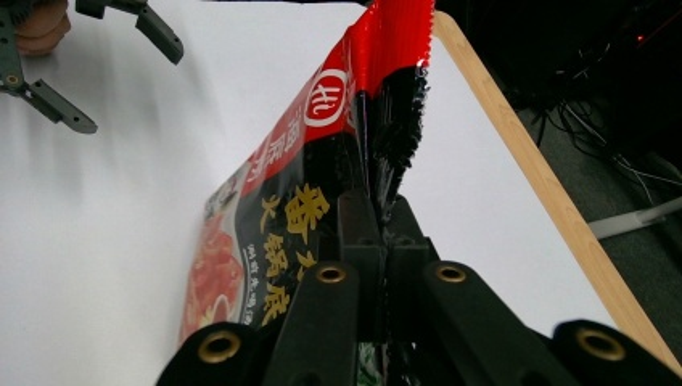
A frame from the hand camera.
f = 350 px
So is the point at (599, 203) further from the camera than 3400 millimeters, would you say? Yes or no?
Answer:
No.
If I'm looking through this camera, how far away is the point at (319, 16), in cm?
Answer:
43.1 centimeters from the camera.
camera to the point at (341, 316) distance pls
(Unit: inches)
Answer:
Roughly 2.3 inches from the viewpoint.
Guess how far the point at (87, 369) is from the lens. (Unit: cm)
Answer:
It's about 21.6 centimeters away.
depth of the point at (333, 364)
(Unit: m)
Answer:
It's roughly 0.049 meters from the lens.
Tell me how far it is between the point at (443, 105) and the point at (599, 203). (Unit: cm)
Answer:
My estimate is 140.7 centimeters.
